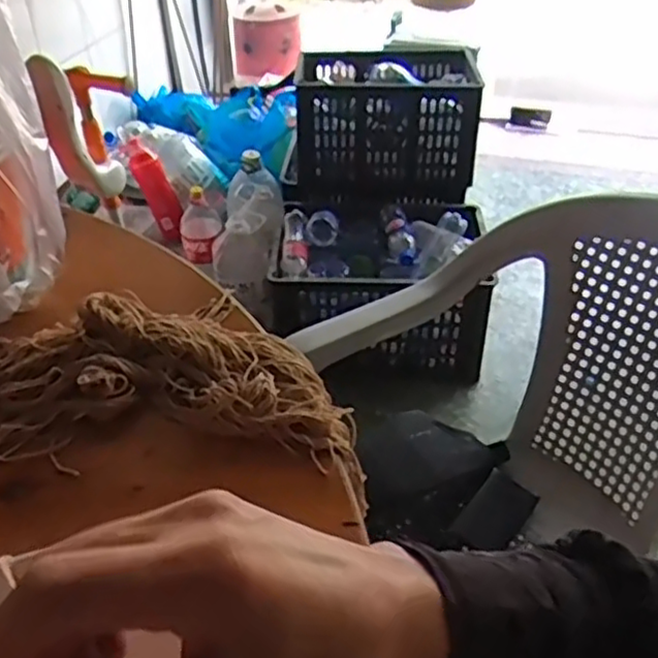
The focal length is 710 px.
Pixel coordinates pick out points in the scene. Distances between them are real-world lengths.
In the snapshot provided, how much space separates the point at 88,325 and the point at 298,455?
206 mm

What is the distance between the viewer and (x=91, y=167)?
4.803 feet

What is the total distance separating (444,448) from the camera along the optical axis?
3.042 feet

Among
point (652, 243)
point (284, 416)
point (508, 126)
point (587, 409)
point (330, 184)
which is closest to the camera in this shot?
point (284, 416)

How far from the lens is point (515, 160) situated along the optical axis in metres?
2.589

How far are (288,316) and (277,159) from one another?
705 millimetres

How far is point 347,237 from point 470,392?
478 mm

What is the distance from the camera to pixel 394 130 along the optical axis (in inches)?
65.92

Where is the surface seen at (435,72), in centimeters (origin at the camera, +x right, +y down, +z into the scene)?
(26.2, -63.2, 177.7)

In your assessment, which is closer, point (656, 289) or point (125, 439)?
point (125, 439)

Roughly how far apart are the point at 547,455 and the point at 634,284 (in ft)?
0.855

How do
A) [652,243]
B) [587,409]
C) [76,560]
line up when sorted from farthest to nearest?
[587,409] > [652,243] > [76,560]

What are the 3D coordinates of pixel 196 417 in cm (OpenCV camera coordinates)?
(-10.1, 6.8, 54.1)

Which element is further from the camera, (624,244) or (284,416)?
(624,244)

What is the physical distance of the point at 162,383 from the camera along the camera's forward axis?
56.2 cm

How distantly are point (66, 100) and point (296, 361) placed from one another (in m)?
1.008

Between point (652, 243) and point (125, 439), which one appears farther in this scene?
point (652, 243)

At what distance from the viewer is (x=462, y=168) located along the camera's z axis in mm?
1716

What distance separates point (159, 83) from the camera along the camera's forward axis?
8.401ft

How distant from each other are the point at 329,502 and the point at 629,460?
54.0cm

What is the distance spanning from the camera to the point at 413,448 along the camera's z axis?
91.5cm

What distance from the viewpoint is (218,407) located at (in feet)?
1.763

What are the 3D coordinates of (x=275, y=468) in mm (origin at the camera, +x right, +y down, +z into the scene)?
(-39, 102, 517)
